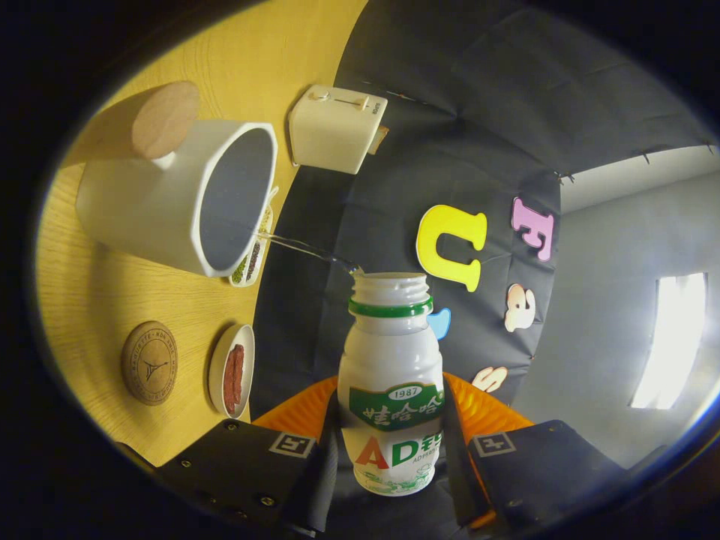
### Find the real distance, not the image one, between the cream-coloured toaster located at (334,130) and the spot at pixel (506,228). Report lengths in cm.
The real-world distance between the cream-coloured toaster located at (334,130) and the spot at pixel (506,228) is approximately 96.6 cm.

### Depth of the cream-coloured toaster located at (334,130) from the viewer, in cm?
The cream-coloured toaster located at (334,130) lies at roughly 39.1 cm from the camera.

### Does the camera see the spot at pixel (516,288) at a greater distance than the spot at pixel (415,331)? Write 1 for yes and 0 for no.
1

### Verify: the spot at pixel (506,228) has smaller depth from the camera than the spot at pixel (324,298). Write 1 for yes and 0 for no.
0

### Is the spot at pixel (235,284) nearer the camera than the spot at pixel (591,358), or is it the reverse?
In the depth comparison of the spot at pixel (235,284) and the spot at pixel (591,358), the closer one is the spot at pixel (235,284).

